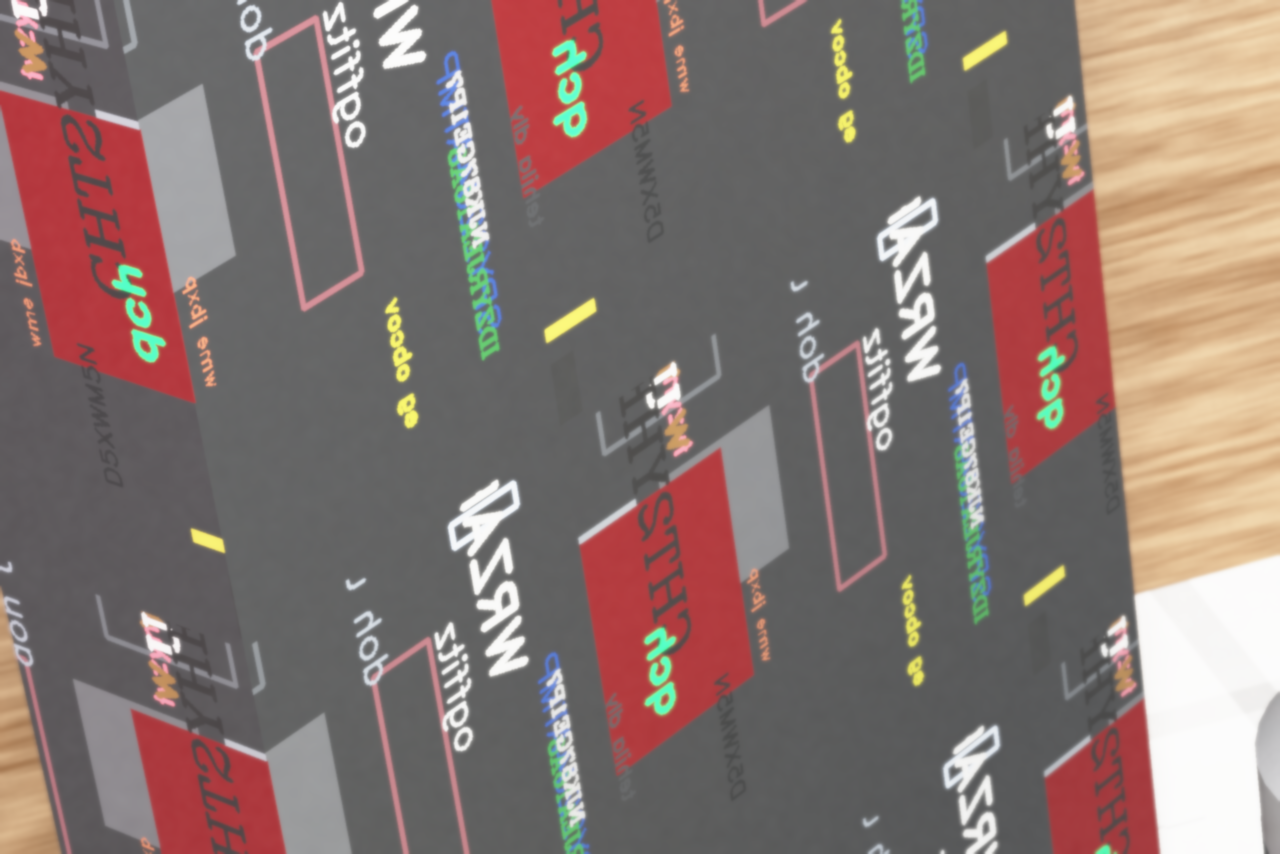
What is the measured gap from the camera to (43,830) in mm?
1122

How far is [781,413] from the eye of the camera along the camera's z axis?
2.507ft

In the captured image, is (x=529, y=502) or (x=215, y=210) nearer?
(x=215, y=210)

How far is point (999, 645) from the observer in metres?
0.822

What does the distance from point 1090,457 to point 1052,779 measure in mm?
55

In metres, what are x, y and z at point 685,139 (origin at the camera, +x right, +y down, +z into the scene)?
(0.007, -0.041, 0.732)

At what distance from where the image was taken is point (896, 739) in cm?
80.6

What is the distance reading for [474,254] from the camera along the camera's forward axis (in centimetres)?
70.3

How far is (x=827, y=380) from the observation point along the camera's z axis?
0.771m

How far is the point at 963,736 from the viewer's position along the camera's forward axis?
820mm

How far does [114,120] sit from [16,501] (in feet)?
0.254

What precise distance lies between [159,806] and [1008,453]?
0.540 feet

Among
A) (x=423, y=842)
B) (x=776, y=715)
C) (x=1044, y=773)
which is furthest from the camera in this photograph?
(x=1044, y=773)

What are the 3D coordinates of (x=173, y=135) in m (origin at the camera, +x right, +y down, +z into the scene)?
(-0.060, -0.037, 0.654)

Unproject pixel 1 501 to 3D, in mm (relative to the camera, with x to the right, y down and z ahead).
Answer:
(-89, 10, 710)

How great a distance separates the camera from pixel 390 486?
2.300 feet

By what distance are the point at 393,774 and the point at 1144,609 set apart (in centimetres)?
30.5

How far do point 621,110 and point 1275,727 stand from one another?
140mm

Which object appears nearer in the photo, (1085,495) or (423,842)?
(423,842)

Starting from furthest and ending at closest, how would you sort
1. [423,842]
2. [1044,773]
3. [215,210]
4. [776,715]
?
[1044,773]
[776,715]
[423,842]
[215,210]

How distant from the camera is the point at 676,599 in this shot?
0.755 m

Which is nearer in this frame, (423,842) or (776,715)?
(423,842)
